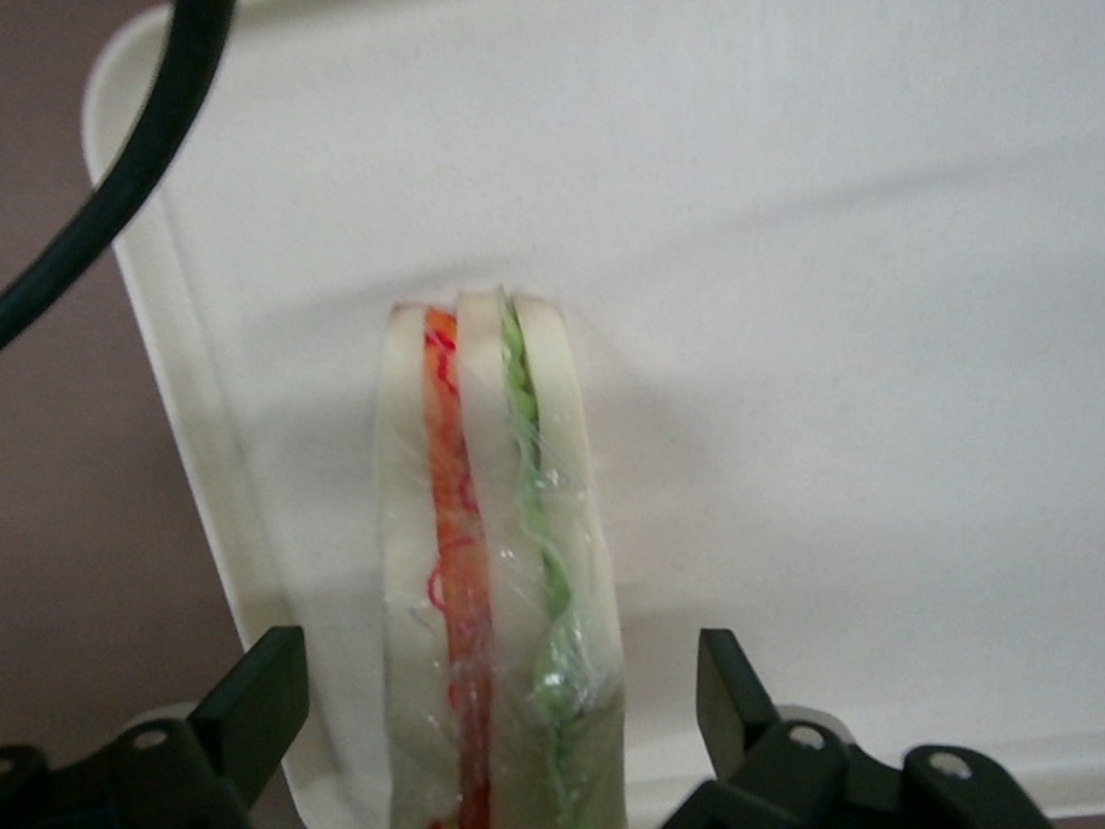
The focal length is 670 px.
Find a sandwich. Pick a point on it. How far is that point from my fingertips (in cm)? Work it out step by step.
Where the fingertips would meet: pixel (507, 638), depth ~ 16.3 cm
Sandwich: pixel (498, 570), depth ~ 14.4 cm
Forward = object depth - fingertip depth = 14.4 - 16.3 = -1.9 cm
Right of the fingertips ~ -0.1 cm
Down from the fingertips ~ -2.1 cm
Distance = sqrt(forward**2 + right**2 + down**2) = sqrt((-1.9)**2 + (-0.1)**2 + (-2.1)**2) = 2.8 cm
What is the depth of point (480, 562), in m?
0.145
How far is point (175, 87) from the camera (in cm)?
10.9
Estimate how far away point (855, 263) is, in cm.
17.9
